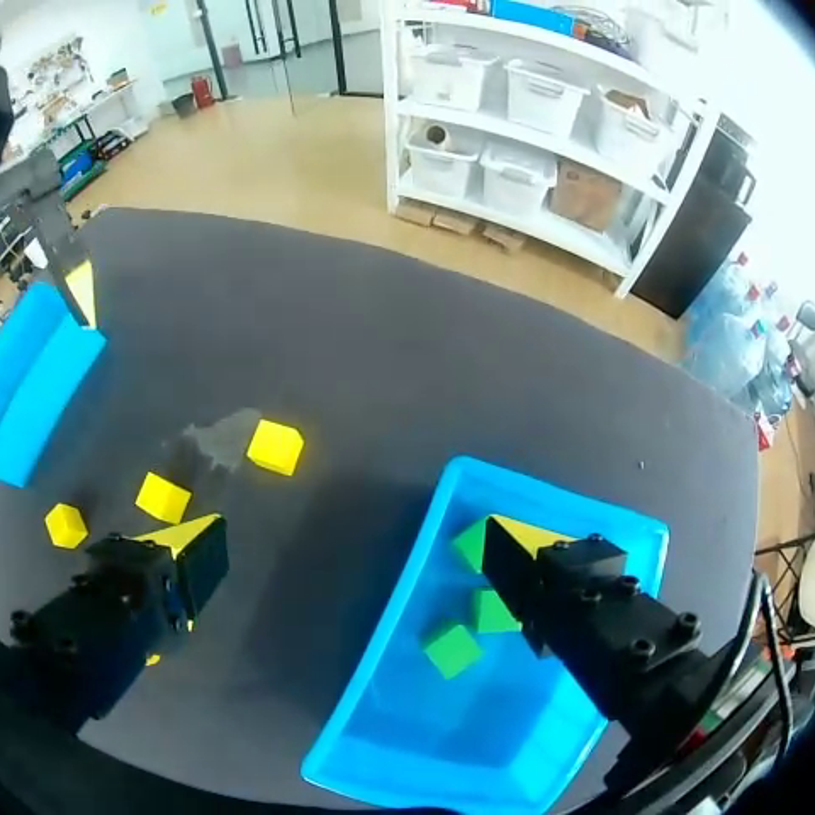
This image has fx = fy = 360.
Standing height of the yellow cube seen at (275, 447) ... 29 millimeters
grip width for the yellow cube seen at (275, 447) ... 37 millimeters
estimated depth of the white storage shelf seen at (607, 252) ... 1130 millimeters
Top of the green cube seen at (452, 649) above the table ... 39 millimeters
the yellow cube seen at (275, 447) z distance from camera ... 252 millimeters
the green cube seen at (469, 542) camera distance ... 219 millimeters
